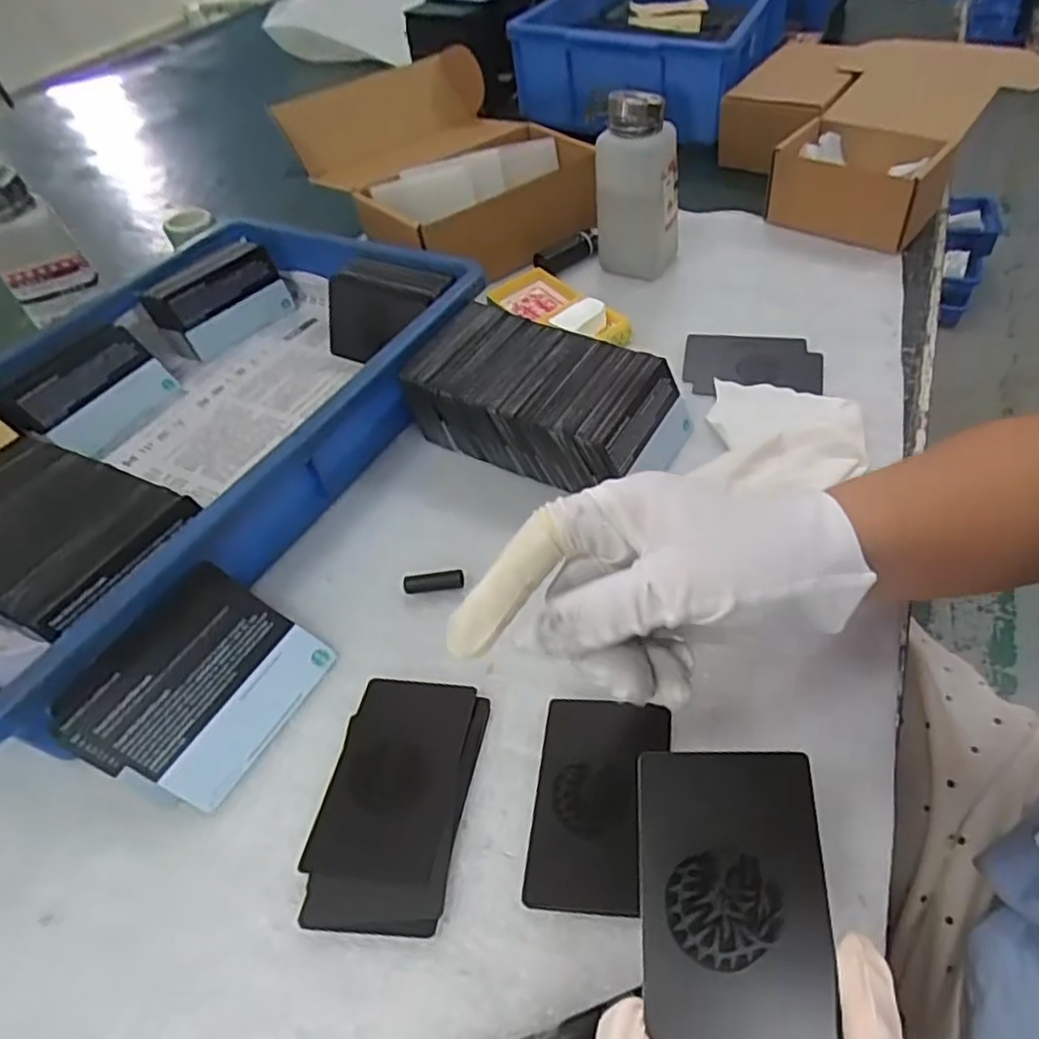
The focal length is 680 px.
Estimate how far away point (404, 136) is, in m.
0.534
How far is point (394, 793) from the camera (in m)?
0.285
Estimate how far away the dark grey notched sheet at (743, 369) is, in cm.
47.9
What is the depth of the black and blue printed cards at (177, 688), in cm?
30.9
